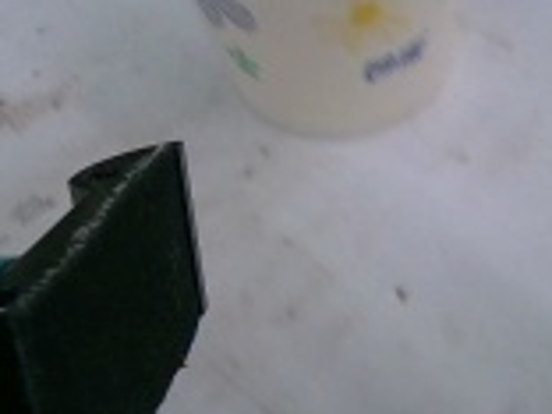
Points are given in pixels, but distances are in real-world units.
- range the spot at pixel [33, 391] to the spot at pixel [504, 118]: 12.3 cm.
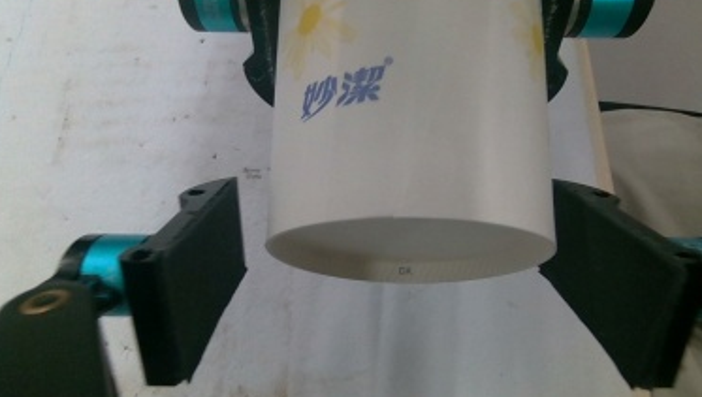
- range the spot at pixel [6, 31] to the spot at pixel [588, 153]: 32.1 cm.
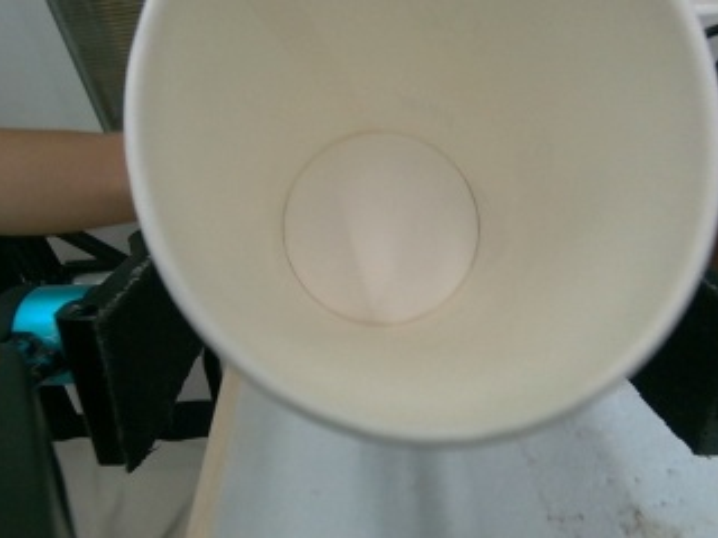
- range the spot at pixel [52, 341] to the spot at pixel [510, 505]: 18.3 cm.
